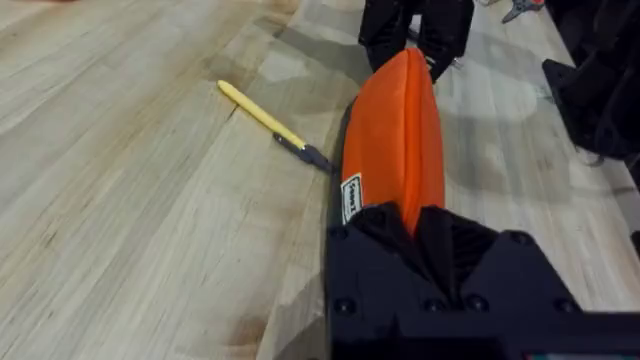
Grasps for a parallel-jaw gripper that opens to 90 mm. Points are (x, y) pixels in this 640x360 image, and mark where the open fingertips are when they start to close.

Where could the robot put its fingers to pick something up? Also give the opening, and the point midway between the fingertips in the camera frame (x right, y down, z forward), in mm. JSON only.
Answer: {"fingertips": [[258, 134], [281, 120]], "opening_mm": 31, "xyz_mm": [-43, -52, 336]}

